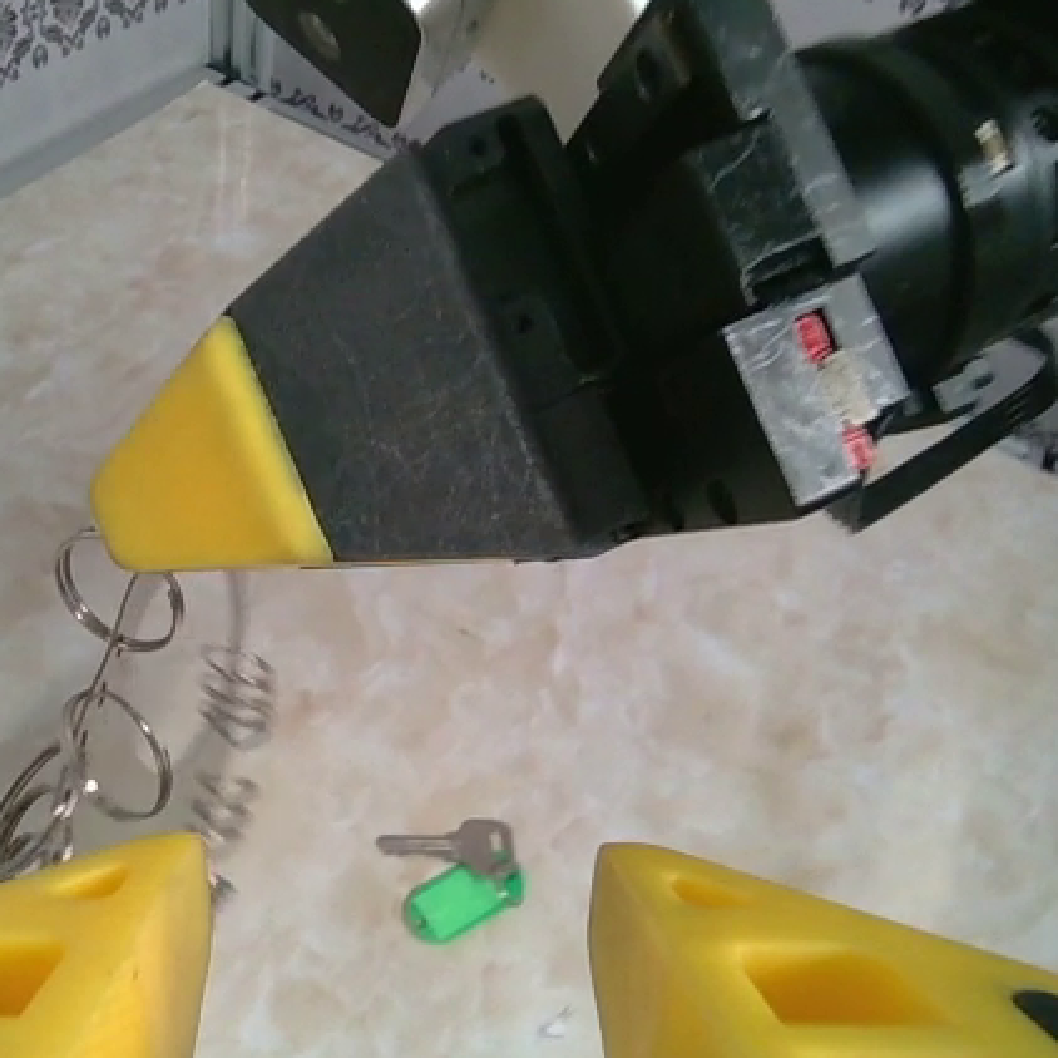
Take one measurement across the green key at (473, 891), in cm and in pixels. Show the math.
Actual size ≈ 4.6 cm
Edges: (410, 925), (517, 869)
Size in pixels = √((517 − 410)² + (925 − 869)²) = 121 px
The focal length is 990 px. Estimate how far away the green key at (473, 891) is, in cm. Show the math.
Distance = focal length × actual size / size in pixels = 990 × 4.6 / 121 = 37.6 cm
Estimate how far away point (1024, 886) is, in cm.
40.8
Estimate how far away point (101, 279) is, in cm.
56.5
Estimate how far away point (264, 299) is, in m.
0.129
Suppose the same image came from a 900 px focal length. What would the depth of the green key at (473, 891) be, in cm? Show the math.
Distance = focal length × actual size / size in pixels = 900 × 4.6 / 121 = 34.2 cm
